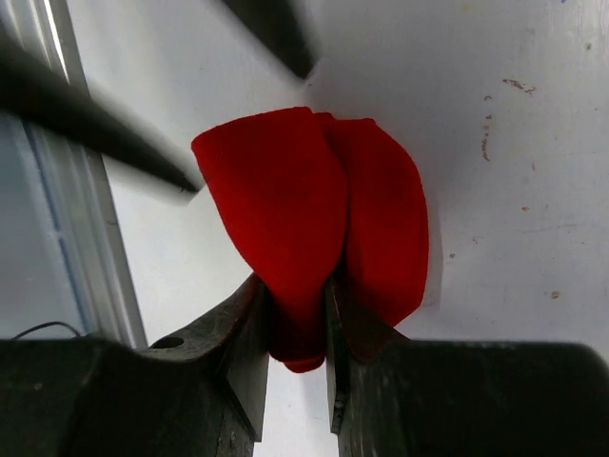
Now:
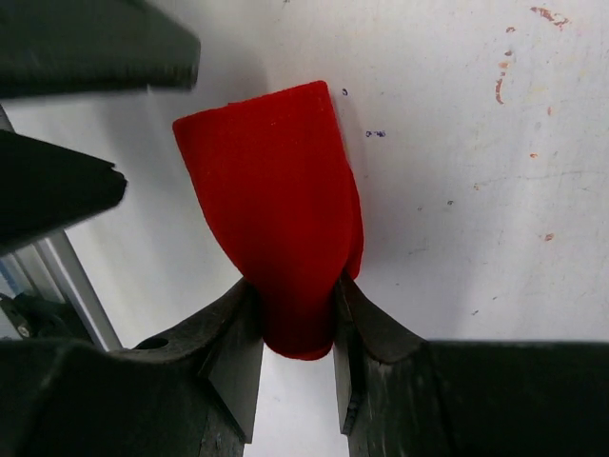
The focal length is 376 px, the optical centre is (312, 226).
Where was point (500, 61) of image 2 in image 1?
[483, 123]
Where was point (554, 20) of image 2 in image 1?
[524, 88]
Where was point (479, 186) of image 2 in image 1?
[477, 239]
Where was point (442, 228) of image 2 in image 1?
[447, 281]
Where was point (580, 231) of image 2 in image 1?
[587, 288]
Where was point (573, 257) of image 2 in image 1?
[584, 318]
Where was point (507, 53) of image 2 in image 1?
[488, 117]
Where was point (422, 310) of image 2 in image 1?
hidden
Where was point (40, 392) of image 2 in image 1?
on the gripper
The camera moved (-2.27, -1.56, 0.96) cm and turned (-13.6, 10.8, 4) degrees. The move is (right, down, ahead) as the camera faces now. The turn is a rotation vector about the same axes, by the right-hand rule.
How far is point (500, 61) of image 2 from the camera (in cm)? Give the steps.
Match in image 1: (483, 123)
Lens distortion: small
Corrected for the turn = (483, 123) rotated by (13.6, -10.8, -4) degrees = (405, 19)
Parallax in x = 405 - 500 = -95 px
Pixels from centre = 405 - 312 = 93 px
Depth = (focal length * move right - pixels from centre * move ahead) / parallax = (376 * (-2.27) - 93 * 0.96) / (-95) = (-853.52 - 89.28) / (-95) = -942.8 / (-95) = 9.9 cm
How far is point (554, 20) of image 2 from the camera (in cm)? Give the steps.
Match in image 1: (524, 88)
Lens distortion: small
Corrected for the turn = (524, 88) rotated by (13.6, -10.8, -4) degrees = (445, -21)
Parallax in x = 445 - 554 = -109 px
Pixels from centre = 445 - 312 = 133 px
Depth = (focal length * move right - pixels from centre * move ahead) / parallax = (376 * (-2.27) - 133 * 0.96) / (-109) = (-853.52 - 127.68) / (-109) = -981.2 / (-109) = 9.0 cm
